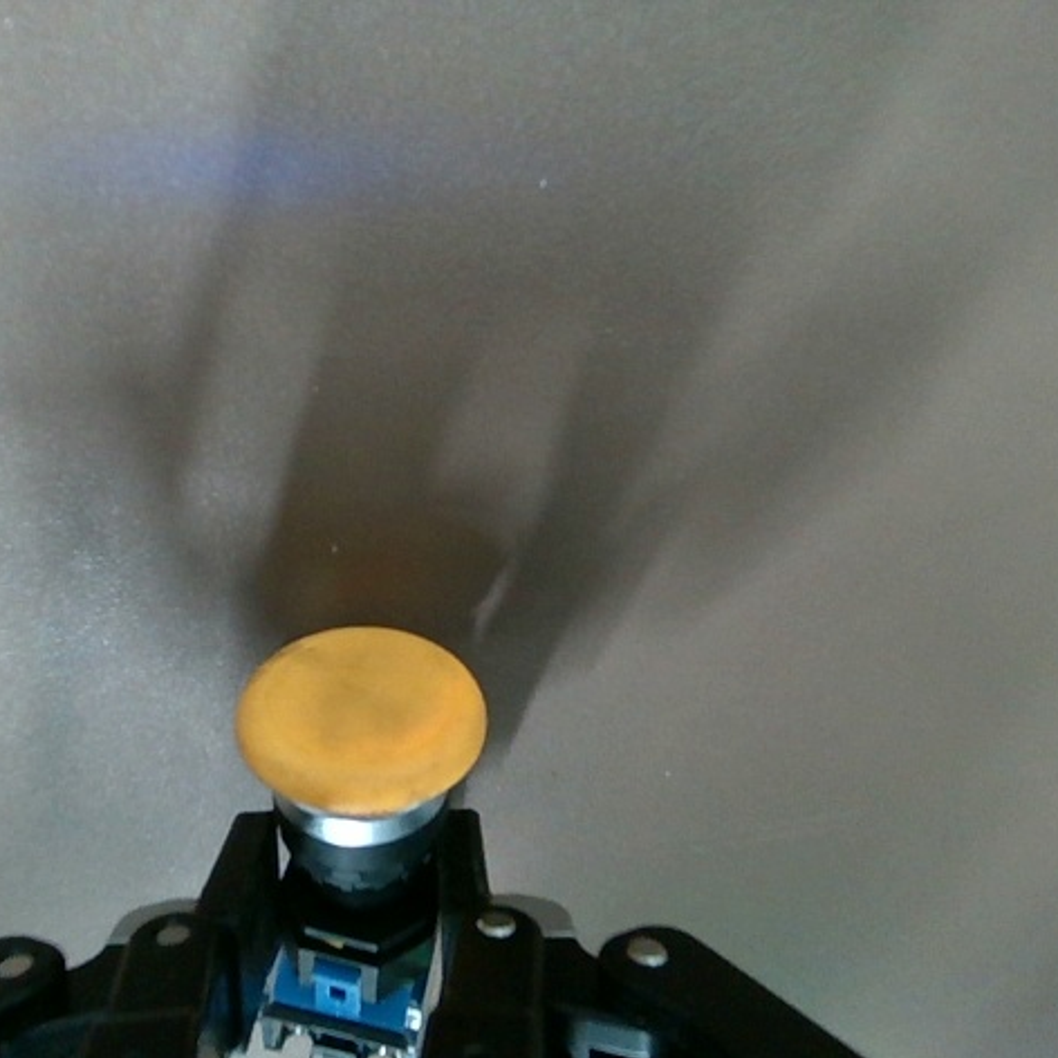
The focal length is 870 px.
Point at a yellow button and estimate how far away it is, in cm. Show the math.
Position in the image: (359, 718)
Edge pixels: (238, 721), (485, 721)
Size in the image = 485 - 238 = 247 px
Real size ≈ 3.7 cm
Depth = focal length * real size / size in the image = 870 * 3.7 / 247 = 13.0 cm
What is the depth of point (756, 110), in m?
0.114
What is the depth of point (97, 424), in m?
0.129
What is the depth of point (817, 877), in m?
0.200
